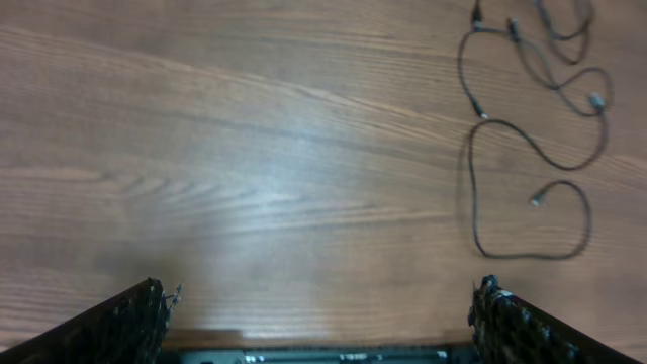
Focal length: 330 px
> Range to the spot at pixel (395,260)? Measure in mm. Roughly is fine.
502
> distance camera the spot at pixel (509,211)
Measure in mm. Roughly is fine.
577
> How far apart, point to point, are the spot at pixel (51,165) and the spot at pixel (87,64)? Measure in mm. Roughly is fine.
133
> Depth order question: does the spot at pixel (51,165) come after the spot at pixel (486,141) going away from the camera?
no
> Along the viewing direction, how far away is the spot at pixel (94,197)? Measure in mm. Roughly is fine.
394
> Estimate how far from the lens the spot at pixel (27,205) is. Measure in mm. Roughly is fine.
374
